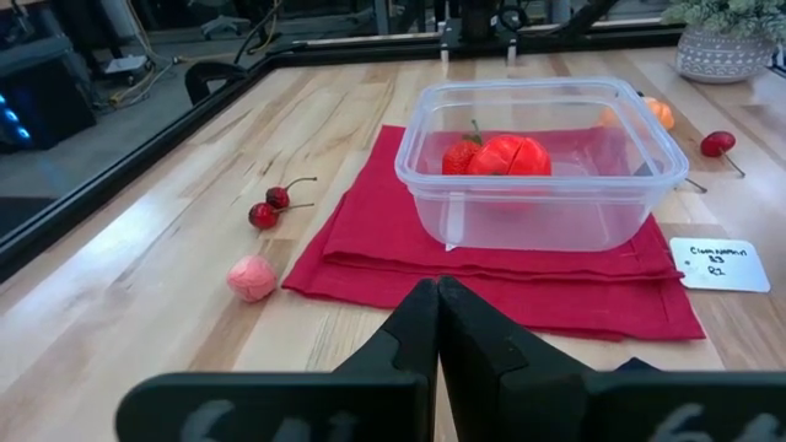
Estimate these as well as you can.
Would a leftward swipe starting at the white label card at column 719, row 263, as seen by the camera, head toward the tupperware?
yes
In the camera image, which way should you move to go from the white label card at column 719, row 263 toward the tupperware, right or left?
left
If each had a box made to fit it snugly and you swapped their boxes, which would not fit in its new box, the tupperware or the white label card at column 719, row 263?
the tupperware
Held at the same distance in front of a wrist camera, which would block less of the view, the white label card at column 719, row 263 or the tupperware?
the white label card
